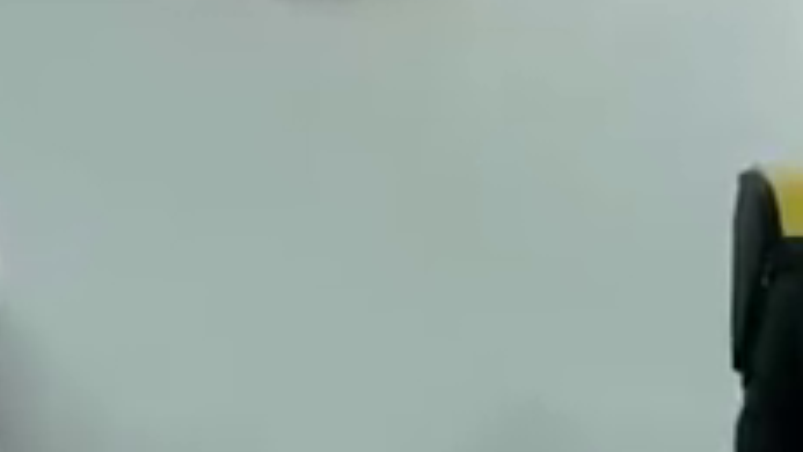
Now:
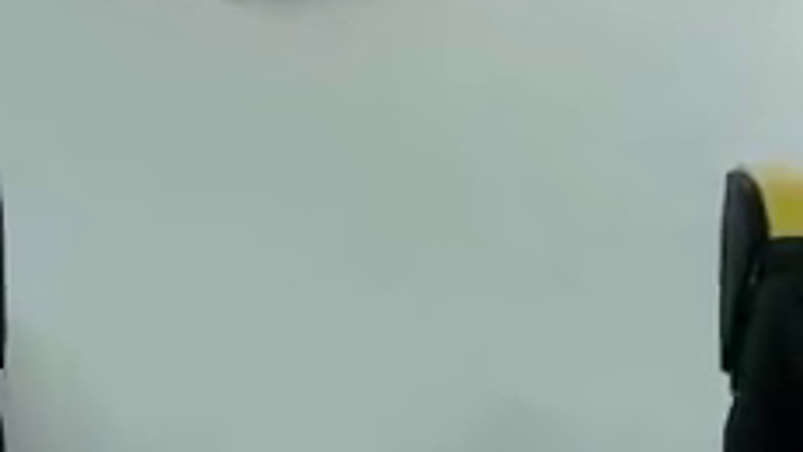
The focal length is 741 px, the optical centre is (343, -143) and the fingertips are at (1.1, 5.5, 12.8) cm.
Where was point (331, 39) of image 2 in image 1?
[365, 34]
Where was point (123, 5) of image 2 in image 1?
out of view
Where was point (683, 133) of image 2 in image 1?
[695, 132]
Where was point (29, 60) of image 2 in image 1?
[71, 54]
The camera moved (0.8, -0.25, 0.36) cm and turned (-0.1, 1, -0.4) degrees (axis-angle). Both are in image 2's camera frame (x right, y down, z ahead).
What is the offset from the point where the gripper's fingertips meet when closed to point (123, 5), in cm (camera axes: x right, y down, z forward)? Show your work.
Same point in image 1: out of view, so can't triangulate
Depth: about 21.6 cm
Right of the camera: about -6.7 cm
Down from the camera: about 4.5 cm
From the fingertips = (right, down, depth) - fingertips = (-6.7, 4.5, 21.6) - (1.1, 5.5, 12.8) = (-7.8, -1.0, 8.8) cm
Is that point where the fingertips would close? no
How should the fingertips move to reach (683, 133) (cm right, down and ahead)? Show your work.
Same point in image 1: (695, 132)
Lens distortion: too large to triangulate
Depth: about 21.4 cm
Right of the camera: about 11.2 cm
Down from the camera: about 9.1 cm
From the fingertips = (right, down, depth) - fingertips = (11.2, 9.1, 21.4) - (1.1, 5.5, 12.8) = (10.1, 3.6, 8.6) cm
Is that point where the fingertips would close? no
